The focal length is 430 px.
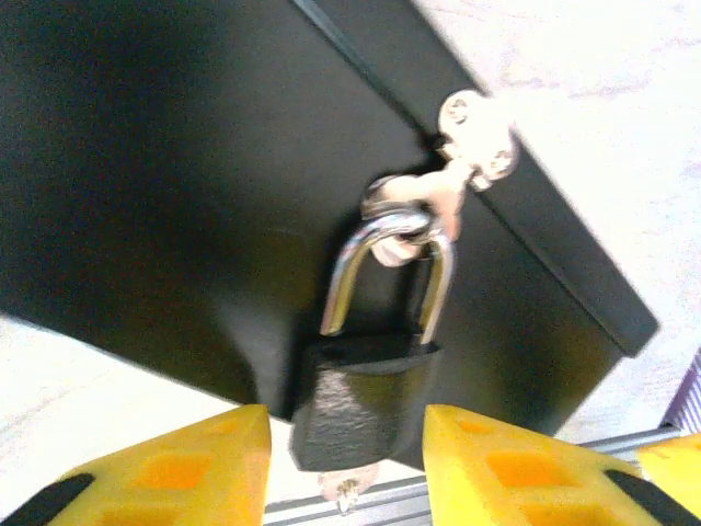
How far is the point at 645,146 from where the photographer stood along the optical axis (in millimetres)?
381

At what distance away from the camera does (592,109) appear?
0.338 metres

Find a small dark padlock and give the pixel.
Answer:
(362,400)

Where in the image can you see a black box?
(144, 164)

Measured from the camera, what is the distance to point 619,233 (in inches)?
16.17

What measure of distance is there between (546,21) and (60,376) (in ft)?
1.268

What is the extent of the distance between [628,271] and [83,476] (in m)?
0.501

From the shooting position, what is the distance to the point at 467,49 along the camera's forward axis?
0.910 ft

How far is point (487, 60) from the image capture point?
28.6 cm

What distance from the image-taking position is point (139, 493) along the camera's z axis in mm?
62

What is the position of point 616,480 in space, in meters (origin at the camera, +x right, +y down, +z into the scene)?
(0.039, 0.031, 0.060)

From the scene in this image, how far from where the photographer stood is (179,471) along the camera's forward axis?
0.071 meters

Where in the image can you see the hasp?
[470, 130]

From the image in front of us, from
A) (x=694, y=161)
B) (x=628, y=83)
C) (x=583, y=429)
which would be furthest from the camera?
(x=583, y=429)

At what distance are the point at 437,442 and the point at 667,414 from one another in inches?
30.42

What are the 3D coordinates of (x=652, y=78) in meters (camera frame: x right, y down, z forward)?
(0.256, -0.154, 0.353)

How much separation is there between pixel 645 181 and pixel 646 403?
1.101 feet

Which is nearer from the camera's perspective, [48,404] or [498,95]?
[48,404]

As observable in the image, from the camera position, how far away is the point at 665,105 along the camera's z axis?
37.1 centimetres

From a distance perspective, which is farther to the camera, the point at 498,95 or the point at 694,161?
the point at 694,161
